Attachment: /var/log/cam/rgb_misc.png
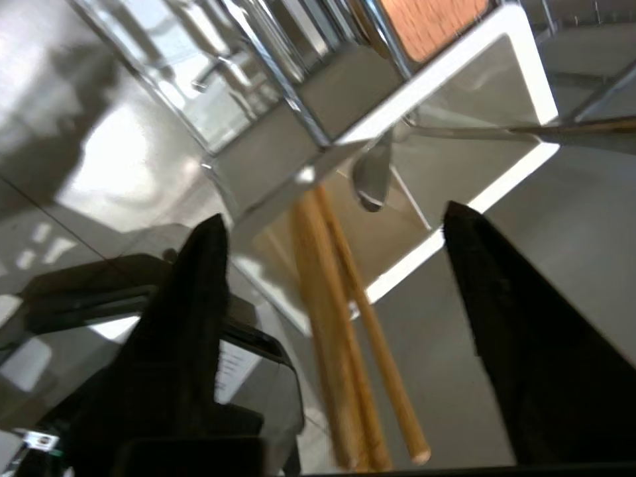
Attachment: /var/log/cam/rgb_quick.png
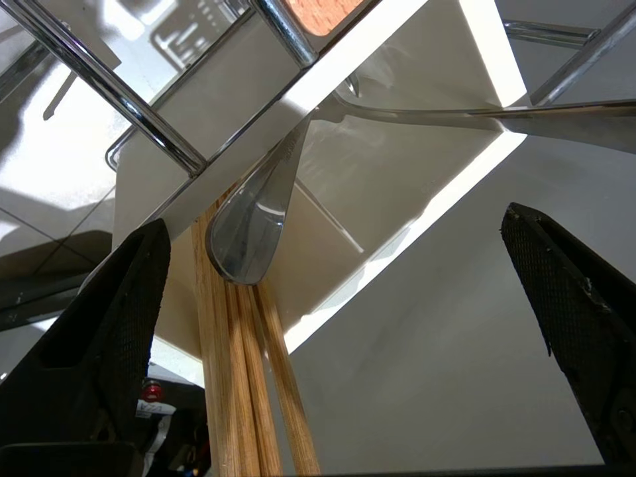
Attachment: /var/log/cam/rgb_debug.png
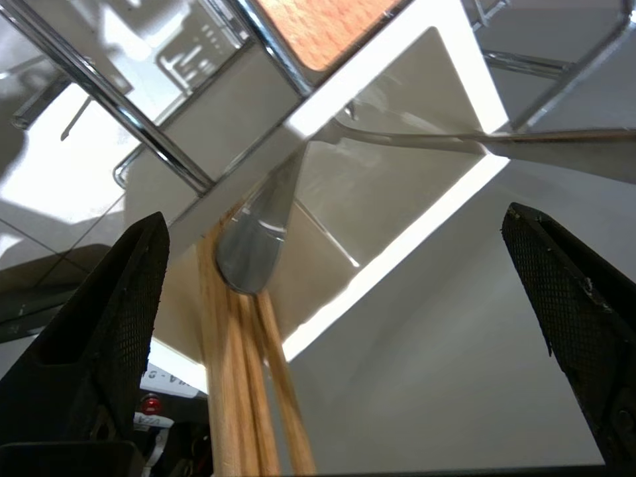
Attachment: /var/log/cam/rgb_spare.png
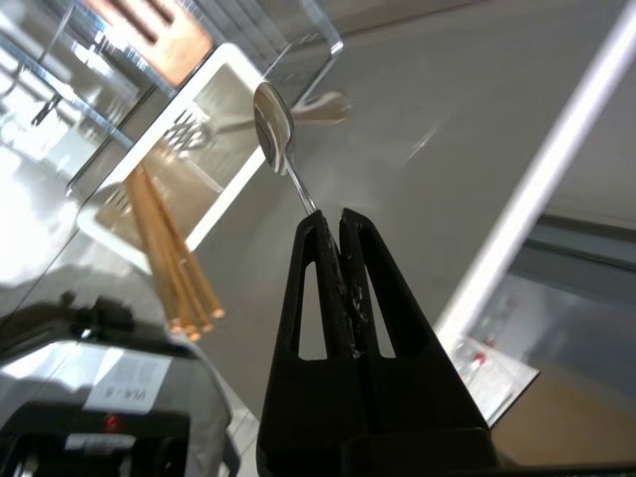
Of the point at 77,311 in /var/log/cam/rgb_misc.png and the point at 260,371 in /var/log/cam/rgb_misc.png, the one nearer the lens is the point at 77,311 in /var/log/cam/rgb_misc.png.
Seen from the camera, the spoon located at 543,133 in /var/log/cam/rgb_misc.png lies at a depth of 213 mm.
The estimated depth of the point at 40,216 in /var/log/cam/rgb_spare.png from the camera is 770 mm.
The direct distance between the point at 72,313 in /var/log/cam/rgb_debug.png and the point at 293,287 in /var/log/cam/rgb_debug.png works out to 117 mm.
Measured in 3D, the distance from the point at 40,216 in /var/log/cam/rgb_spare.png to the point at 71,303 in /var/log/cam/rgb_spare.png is 173 mm.
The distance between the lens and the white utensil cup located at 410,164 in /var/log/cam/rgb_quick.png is 179 mm.
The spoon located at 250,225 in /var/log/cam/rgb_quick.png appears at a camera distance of 109 mm.
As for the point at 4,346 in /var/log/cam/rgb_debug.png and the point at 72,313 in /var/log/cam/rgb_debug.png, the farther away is the point at 4,346 in /var/log/cam/rgb_debug.png.
